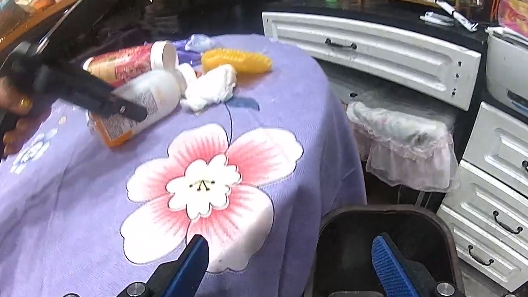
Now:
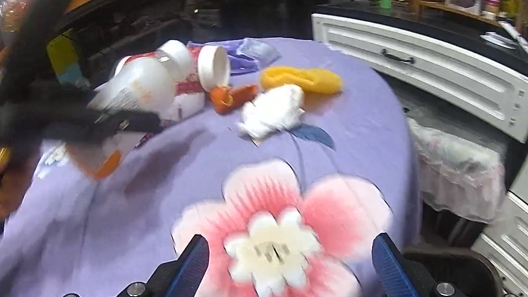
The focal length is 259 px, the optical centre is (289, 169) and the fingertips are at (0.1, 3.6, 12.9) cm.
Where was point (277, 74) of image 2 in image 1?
[212, 56]
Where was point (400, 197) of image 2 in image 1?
[313, 138]
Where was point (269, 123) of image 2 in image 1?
[207, 97]
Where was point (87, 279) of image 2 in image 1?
[59, 226]
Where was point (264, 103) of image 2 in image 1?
[202, 82]
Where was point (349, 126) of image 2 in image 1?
[275, 94]
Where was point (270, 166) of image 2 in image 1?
[206, 129]
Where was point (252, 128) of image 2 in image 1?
[193, 103]
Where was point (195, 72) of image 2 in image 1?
[148, 66]
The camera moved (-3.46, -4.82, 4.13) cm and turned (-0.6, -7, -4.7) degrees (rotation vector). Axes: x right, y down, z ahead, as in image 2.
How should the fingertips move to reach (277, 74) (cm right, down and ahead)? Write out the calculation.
Match in image 1: (212, 56)
Lens distortion: too large to triangulate
Depth ≈ 26.7 cm
Right of the camera ≈ -1.4 cm
Down from the camera ≈ -10.2 cm
From the fingertips = (right, down, depth) − fingertips = (-1.4, -10.2, 26.7) − (0.1, 3.6, 12.9) = (-1.5, -13.8, 13.8) cm
Between the fingers? no
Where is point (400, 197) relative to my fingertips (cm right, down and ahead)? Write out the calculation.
Match in image 1: (313, 138)
Lens distortion: small
With the camera's turn undone = (313, 138) rotated by (0.6, 7, 4.7) degrees = (348, 138)
Disparity in y = 138 − 197 = -59 px
Pixels from centre = 138 − 169 = -31 px
Depth = (focal length × move down − pixels from centre × move ahead) ÷ disparity = (259 × (-4.82) − (-31) × 4.13) ÷ (-59) = (-1248.38 − (-128.03)) ÷ (-59) = -1120.35 ÷ (-59) = 19.0 cm
Right of the camera ≈ 8.7 cm
Down from the camera ≈ 2.3 cm
From the fingertips = (right, down, depth) − fingertips = (8.7, 2.3, 19.0) − (0.1, 3.6, 12.9) = (8.6, -1.3, 6.1) cm
Between the fingers? no
